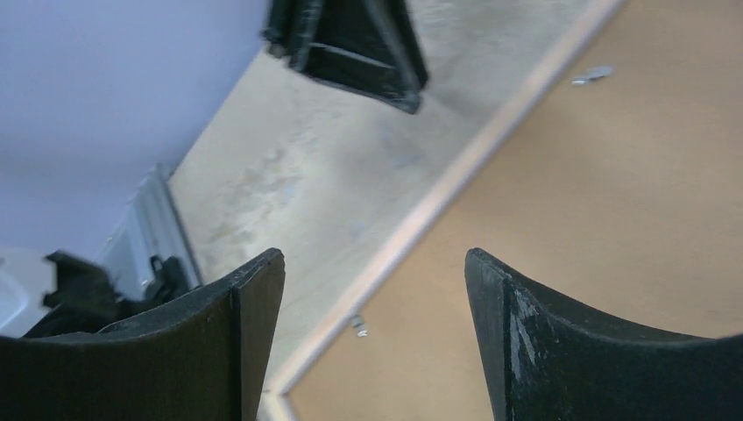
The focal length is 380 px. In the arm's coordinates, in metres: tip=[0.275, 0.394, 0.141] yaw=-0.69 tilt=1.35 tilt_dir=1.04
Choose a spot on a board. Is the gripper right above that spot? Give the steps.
Board: at (613, 193)
Going straight down, the gripper lands at: (488, 304)
Error right in the picture ≈ 0.083 m
Error up in the picture ≈ 0.056 m
Picture right, in the arm's axes = (cos(yaw), sin(yaw)) = (cos(-0.69), sin(-0.69)) = (0.771, -0.637)
Picture up, in the arm's axes = (-sin(yaw), cos(yaw)) = (0.637, 0.771)
Move = error right * picture right + error up * picture up = 0.083 * (0.771, -0.637) + 0.056 * (0.637, 0.771) = (0.100, -0.010) m
Target = tip + move = (0.275, 0.394) + (0.100, -0.010) = (0.375, 0.384) m
Distance to move = sqrt(0.100^2 + (-0.010)^2) = 0.100 m
Lined up (within 0.02 m)? 0.100 >= 0.02, so no
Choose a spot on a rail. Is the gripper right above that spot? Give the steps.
Rail: at (438, 206)
Going straight down, the gripper lands at: (488, 304)
Error right in the picture ≈ -0.024 m
Error up in the picture ≈ 0.070 m
Picture right, in the arm's axes = (cos(yaw), sin(yaw)) = (cos(-0.69), sin(-0.69)) = (0.771, -0.637)
Picture up, in the arm's axes = (-sin(yaw), cos(yaw)) = (0.637, 0.771)
Move = error right * picture right + error up * picture up = -0.024 * (0.771, -0.637) + 0.070 * (0.637, 0.771) = (0.026, 0.069) m
Target = tip + move = (0.275, 0.394) + (0.026, 0.069) = (0.301, 0.463) m
Distance to move = sqrt(0.026^2 + 0.069^2) = 0.074 m
Lined up (within 0.02 m)? 0.074 >= 0.02, so no
